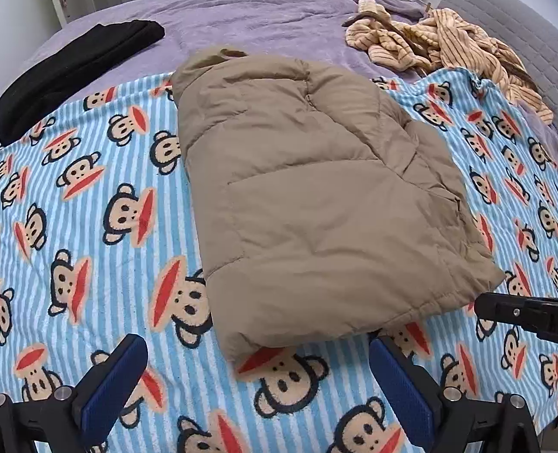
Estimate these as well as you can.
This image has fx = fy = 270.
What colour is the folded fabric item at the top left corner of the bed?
Black

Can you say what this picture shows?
A tan, padded piece of fabric lies on a blue striped blanket with a monkey print, with dark and striped cloth items behind it and gripper fingers at the lower edge.

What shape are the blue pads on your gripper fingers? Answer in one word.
Rectangular

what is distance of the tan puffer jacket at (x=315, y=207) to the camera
7.2 in

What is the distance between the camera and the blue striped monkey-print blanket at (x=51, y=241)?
9.5 in

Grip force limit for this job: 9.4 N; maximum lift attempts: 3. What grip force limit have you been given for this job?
9.4 N

